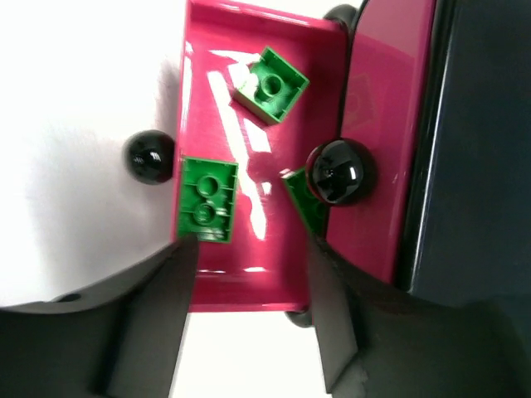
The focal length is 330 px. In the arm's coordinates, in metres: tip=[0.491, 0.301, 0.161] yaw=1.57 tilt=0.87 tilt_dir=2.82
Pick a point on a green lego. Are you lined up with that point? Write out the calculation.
Green lego: at (209, 182)
Going straight down, the gripper lands at: (228, 226)
Error right in the image: about -0.011 m
Error up in the image: about 0.026 m
Image right, in the arm's axes = (cos(yaw), sin(yaw)) = (cos(1.57), sin(1.57)) = (0.001, 1.000)
Image up, in the arm's axes = (-sin(yaw), cos(yaw)) = (-1.000, 0.001)
Move = error right * image right + error up * image up = -0.011 * (0.001, 1.000) + 0.026 * (-1.000, 0.001) = (-0.026, -0.011) m
Goal = tip + move = (0.491, 0.301) + (-0.026, -0.011) = (0.465, 0.290) m
Distance to move = sqrt((-0.026)^2 + (-0.011)^2) = 0.028 m
Lined up (within 0.02 m)? 0.028 >= 0.02, so no
